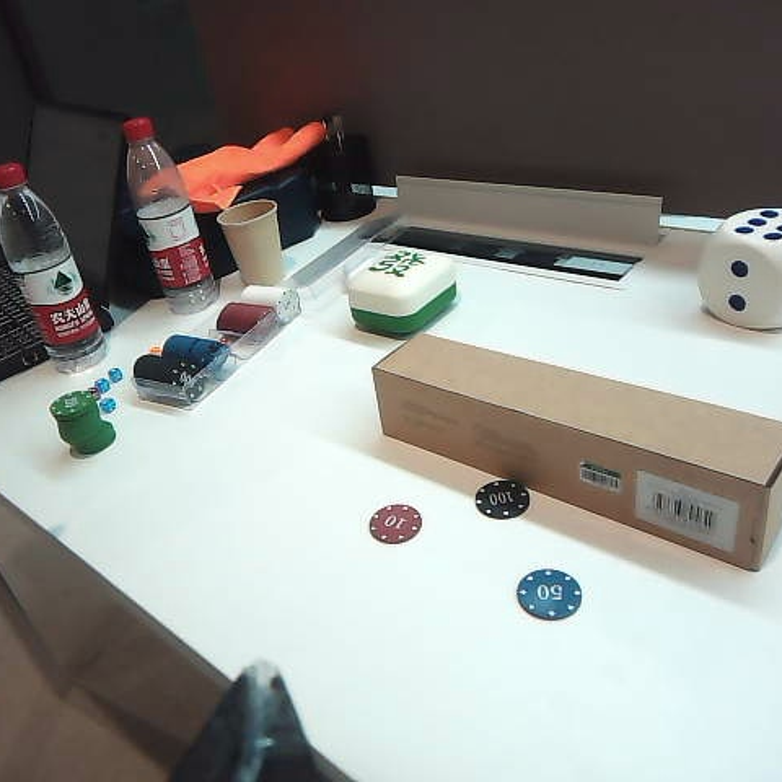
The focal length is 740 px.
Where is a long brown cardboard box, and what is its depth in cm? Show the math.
Position in the image: (580, 442)
Endpoints: (565, 503), (596, 376)
Size in pixels = sqrt((596 - 565)**2 + (503 - 376)**2) = 131 px
Physical size ~ 9.2 cm
Depth = focal length * physical size / size in pixels = 740 * 9.2 / 131 = 52.0 cm
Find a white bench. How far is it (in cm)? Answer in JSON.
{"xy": [289, 540], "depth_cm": 54.7}
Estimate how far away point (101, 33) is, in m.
3.066
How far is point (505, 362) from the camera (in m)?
0.566
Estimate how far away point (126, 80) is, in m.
3.191
